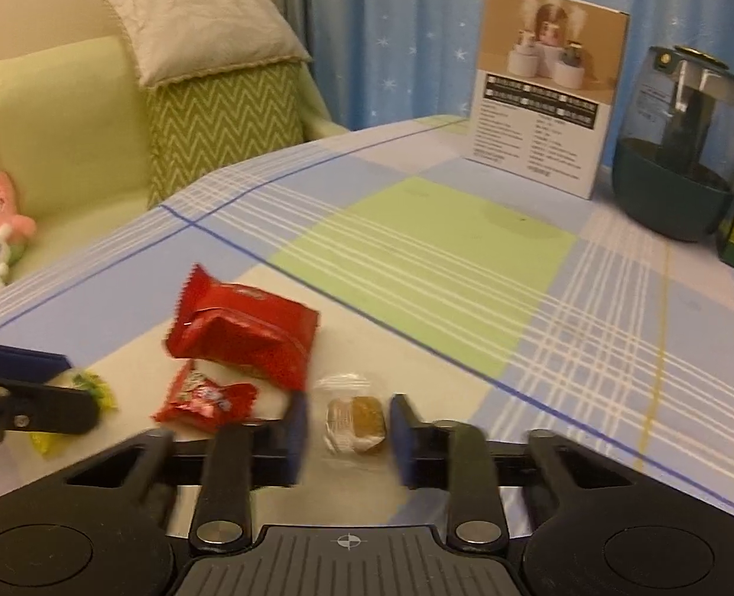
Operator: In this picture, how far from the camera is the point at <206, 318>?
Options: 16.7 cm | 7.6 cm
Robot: 16.7 cm
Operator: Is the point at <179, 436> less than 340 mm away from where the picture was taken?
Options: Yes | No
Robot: Yes
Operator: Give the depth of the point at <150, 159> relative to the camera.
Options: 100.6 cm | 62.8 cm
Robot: 100.6 cm
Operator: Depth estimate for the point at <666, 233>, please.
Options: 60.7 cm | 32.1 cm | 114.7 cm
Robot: 32.1 cm
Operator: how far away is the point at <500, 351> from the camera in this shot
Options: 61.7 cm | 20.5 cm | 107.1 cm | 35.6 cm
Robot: 20.5 cm
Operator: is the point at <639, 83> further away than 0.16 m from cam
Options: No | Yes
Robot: Yes
